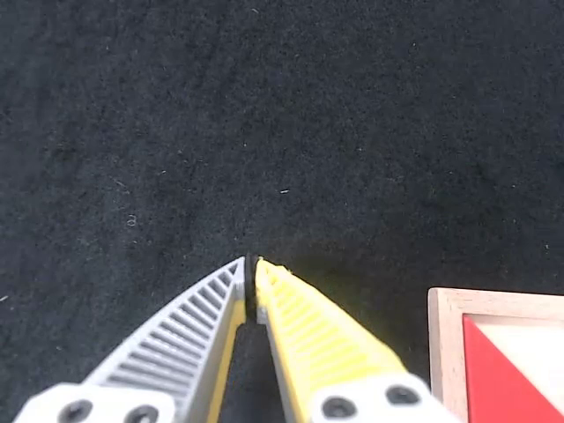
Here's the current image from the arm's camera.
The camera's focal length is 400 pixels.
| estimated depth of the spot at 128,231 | 17 cm |
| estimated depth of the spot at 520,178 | 19 cm |
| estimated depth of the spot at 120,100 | 18 cm |
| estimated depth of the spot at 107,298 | 16 cm |
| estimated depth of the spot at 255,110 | 19 cm |
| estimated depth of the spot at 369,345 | 9 cm |
